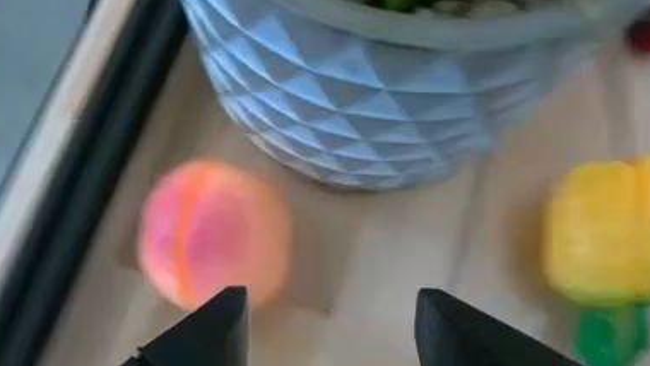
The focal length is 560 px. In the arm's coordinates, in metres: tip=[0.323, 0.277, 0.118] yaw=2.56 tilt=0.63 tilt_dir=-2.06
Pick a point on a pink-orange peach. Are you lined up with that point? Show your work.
Pink-orange peach: pixel (214, 231)
Going straight down, the gripper lands at: (328, 339)
Offset right in the image: about -0.037 m
Offset up in the image: about 0.033 m
Image right, in the arm's axes = (cos(yaw), sin(yaw)) = (cos(2.56), sin(2.56)) = (-0.836, 0.549)
Image up, in the arm's axes = (-sin(yaw), cos(yaw)) = (-0.549, -0.836)
Move = offset right * image right + offset up * image up = -0.037 * (-0.836, 0.549) + 0.033 * (-0.549, -0.836) = (0.013, -0.048) m
Goal = tip + move = (0.323, 0.277) + (0.013, -0.048) = (0.336, 0.229) m
Distance to move = sqrt(0.013^2 + (-0.048)^2) = 0.050 m
Lined up (within 0.02 m)? 0.050 >= 0.02, so no
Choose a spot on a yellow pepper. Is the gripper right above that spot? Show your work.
Yellow pepper: pixel (625, 230)
Going straight down, the gripper lands at: (328, 339)
Offset right in the image: about 0.097 m
Offset up in the image: about 0.033 m
Image right, in the arm's axes = (cos(yaw), sin(yaw)) = (cos(2.56), sin(2.56)) = (-0.836, 0.549)
Image up, in the arm's axes = (-sin(yaw), cos(yaw)) = (-0.549, -0.836)
Move = offset right * image right + offset up * image up = 0.097 * (-0.836, 0.549) + 0.033 * (-0.549, -0.836) = (-0.099, 0.026) m
Goal = tip + move = (0.323, 0.277) + (-0.099, 0.026) = (0.224, 0.303) m
Distance to move = sqrt((-0.099)^2 + 0.026^2) = 0.102 m
Lined up (within 0.02 m)? 0.102 >= 0.02, so no
